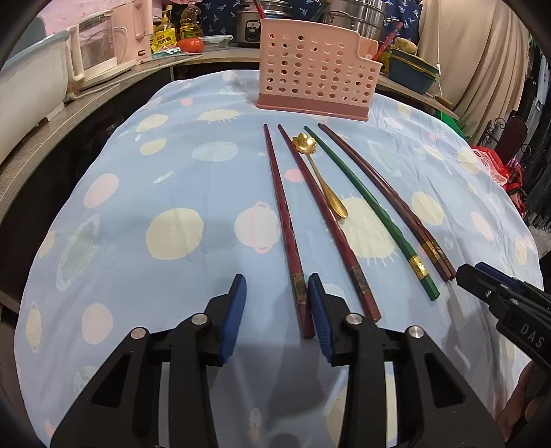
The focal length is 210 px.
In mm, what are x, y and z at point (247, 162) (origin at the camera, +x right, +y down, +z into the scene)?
(-28, -58, 196)

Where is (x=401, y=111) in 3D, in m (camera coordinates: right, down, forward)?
(0.259, -0.233, 0.338)

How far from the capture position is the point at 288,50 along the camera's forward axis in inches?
8.61

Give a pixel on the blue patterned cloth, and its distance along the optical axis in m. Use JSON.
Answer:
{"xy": [172, 172], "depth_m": 0.180}

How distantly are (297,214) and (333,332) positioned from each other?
103 millimetres

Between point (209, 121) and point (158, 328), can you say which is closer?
point (158, 328)

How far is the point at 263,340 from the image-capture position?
0.339 ft

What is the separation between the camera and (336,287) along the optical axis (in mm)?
127

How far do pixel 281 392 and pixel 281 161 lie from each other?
18.9 centimetres

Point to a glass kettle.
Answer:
(92, 48)

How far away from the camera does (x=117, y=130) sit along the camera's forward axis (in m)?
0.244

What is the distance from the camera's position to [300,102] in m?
0.280

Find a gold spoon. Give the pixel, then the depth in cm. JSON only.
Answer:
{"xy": [323, 179], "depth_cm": 19.1}

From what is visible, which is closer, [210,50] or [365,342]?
[365,342]

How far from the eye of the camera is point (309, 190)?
18.0 centimetres

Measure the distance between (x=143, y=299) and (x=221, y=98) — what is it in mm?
331

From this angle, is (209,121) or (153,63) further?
(153,63)

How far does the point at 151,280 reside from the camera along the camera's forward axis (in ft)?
0.383

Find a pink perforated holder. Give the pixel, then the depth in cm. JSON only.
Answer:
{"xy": [317, 75], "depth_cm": 24.5}

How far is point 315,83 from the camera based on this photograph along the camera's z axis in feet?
0.838

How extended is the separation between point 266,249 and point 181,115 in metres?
0.252
